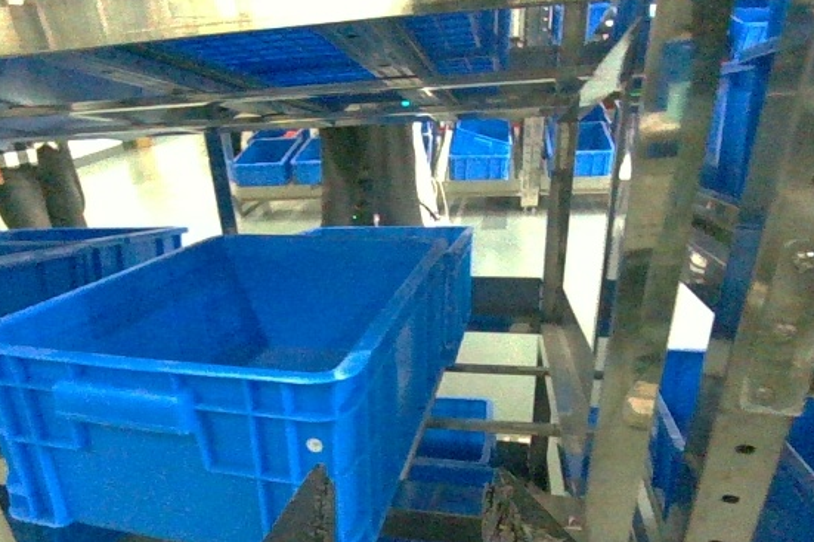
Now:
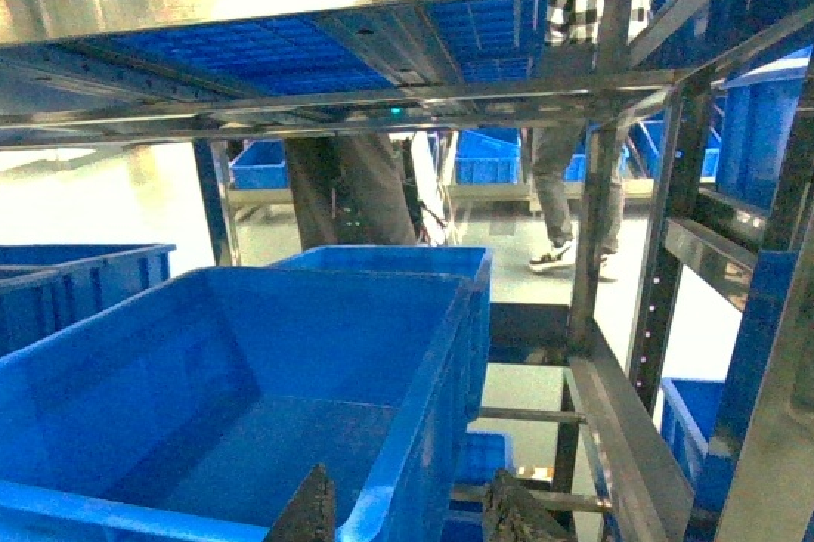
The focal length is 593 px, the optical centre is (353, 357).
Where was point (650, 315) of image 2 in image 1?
[611, 284]
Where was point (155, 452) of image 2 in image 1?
hidden
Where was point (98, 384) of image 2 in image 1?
[138, 322]
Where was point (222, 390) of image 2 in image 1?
[235, 341]
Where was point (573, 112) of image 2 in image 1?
[539, 100]
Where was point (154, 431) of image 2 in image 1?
hidden
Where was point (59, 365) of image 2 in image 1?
[110, 302]
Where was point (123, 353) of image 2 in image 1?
[157, 299]
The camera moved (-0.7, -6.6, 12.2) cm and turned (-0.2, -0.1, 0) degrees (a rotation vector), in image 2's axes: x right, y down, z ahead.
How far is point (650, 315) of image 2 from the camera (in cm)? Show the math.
In image 1: (611, 284)
Lens distortion: small
Without the rotation = (611, 284) rotated by (0.2, 0.1, 0) degrees = (612, 282)
Shift in x = 612 − 650 = -38 px
Pixels from centre = 612 − 353 = 259 px
Depth = (focal length × move right − pixels from centre × move ahead) / shift = (593 × (-0.7) − 259 × 12.2) / (-38) = (-415.1 − 3159.8) / (-38) = -3574.9 / (-38) = 94.1 cm
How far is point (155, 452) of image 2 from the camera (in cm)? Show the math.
In image 1: hidden, so can't triangulate
Depth by eye ≈ 62.4 cm
